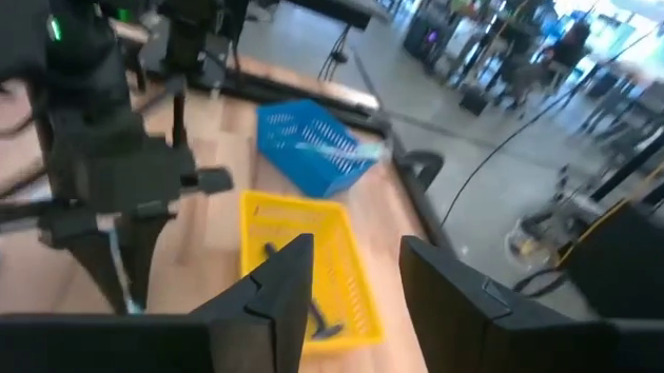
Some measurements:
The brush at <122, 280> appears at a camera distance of 0.242 m.
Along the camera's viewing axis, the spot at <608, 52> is 3.610 m out.
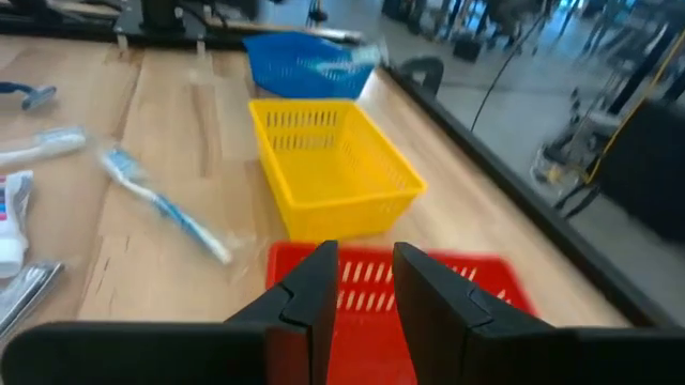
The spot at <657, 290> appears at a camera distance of 1.510 m.
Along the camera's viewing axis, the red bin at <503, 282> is 0.217 m out.
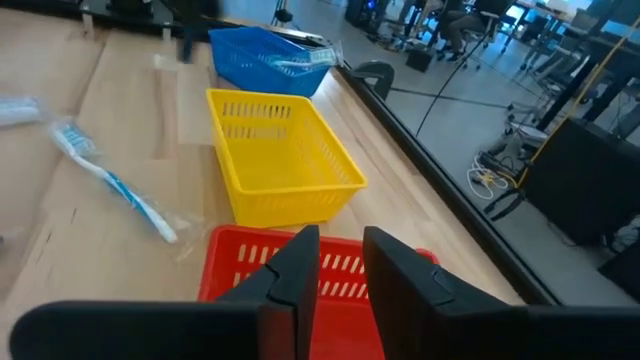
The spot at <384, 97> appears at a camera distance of 0.638 m.
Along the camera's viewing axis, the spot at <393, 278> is 0.078 m out.
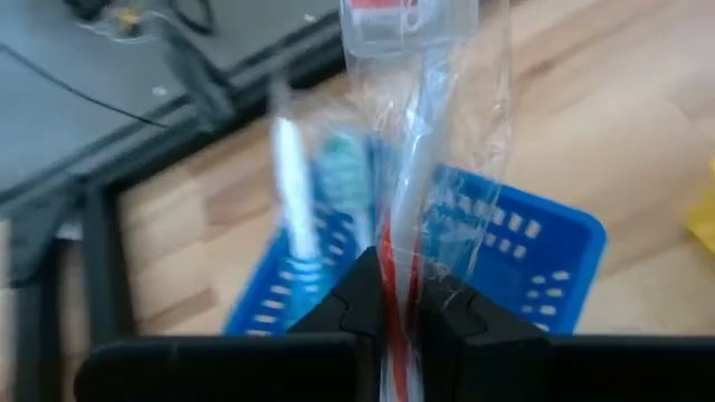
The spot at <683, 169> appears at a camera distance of 0.174 m.
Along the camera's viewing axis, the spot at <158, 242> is 0.245 m out.
